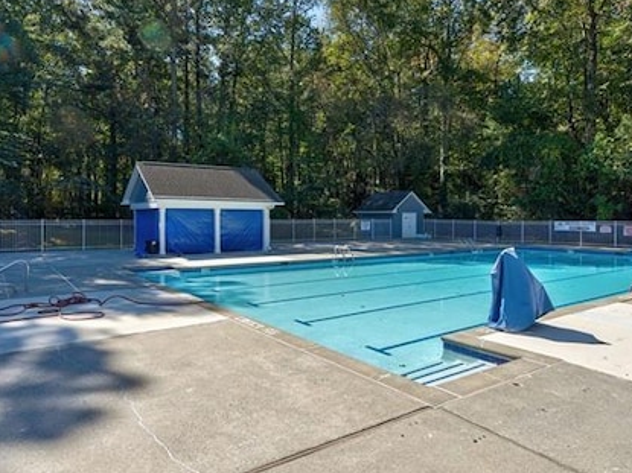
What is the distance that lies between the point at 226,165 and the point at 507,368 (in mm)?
21794

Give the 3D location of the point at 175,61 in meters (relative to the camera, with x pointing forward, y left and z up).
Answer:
(25.14, 7.75, 9.66)

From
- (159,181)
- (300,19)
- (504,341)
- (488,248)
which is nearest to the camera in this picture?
(504,341)

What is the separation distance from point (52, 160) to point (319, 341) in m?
21.6

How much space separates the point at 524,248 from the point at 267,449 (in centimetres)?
2187

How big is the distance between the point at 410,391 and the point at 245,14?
26559 millimetres

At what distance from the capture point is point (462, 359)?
566 cm

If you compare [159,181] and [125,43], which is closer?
[159,181]

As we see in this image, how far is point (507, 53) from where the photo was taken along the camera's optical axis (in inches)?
1096

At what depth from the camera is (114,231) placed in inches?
783

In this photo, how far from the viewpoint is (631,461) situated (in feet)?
9.81

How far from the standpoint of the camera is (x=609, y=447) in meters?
3.16

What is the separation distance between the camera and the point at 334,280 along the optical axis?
42.6ft

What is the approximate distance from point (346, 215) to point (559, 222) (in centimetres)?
1235

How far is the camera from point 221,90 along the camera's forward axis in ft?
88.8

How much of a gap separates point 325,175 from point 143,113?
468 inches

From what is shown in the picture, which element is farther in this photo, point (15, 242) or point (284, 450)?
point (15, 242)

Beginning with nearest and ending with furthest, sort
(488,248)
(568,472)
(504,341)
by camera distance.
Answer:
(568,472) < (504,341) < (488,248)

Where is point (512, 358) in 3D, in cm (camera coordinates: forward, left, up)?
(504, -200, -124)

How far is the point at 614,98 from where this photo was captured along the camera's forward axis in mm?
26036

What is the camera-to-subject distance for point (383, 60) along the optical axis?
2981 centimetres

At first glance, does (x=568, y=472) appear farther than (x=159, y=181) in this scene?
No

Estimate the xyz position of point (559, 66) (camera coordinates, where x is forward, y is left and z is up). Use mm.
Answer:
(26299, -13305, 9406)
